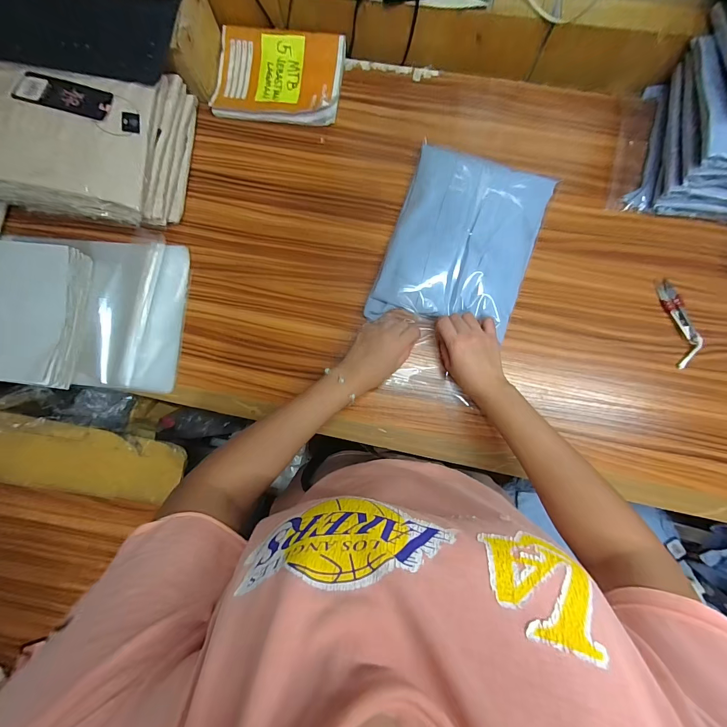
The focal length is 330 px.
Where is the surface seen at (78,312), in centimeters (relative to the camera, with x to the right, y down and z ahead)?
(-44.4, -7.9, 52.1)

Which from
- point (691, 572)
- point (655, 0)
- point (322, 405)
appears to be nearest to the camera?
point (322, 405)

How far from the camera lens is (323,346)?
1.687ft

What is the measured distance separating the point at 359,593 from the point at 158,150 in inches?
24.14

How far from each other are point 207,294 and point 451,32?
0.549 m

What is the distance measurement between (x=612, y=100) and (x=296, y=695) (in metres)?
0.778

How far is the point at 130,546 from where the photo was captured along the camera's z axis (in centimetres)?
24.3

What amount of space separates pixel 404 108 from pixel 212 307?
0.447 metres

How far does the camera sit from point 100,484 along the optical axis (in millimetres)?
528

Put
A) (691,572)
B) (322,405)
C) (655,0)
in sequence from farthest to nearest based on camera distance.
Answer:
(691,572) > (655,0) > (322,405)

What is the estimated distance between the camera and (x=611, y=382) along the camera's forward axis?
0.492 meters

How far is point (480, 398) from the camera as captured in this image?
1.422 ft

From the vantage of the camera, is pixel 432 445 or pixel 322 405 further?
pixel 432 445

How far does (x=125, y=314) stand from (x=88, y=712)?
483 mm

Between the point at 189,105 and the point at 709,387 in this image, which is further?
the point at 189,105

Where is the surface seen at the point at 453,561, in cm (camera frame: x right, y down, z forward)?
(5.5, 12.0, 20.3)

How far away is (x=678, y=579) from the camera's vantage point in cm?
28.1

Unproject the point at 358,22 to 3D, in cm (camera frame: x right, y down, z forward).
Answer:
(-0.8, -52.6, 51.6)

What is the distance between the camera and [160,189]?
0.503 metres

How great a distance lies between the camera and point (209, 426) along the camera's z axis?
2.309ft

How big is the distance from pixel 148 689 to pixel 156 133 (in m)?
0.615

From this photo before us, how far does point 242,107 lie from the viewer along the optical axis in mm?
549
